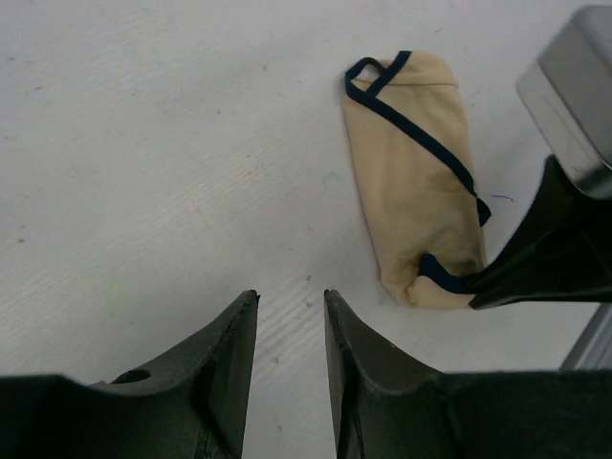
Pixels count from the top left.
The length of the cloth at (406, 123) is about 0.17 metres.
